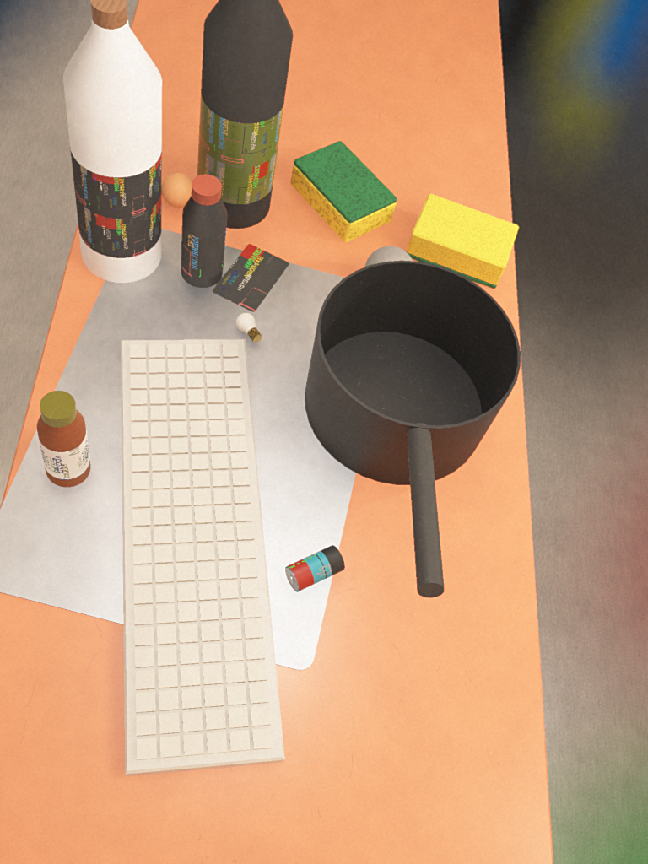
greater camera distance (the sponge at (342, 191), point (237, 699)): The sponge at (342, 191)
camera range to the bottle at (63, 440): 82.8 centimetres
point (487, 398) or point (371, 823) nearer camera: Point (371, 823)
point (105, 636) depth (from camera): 82.9 centimetres
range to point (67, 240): 197.4 centimetres
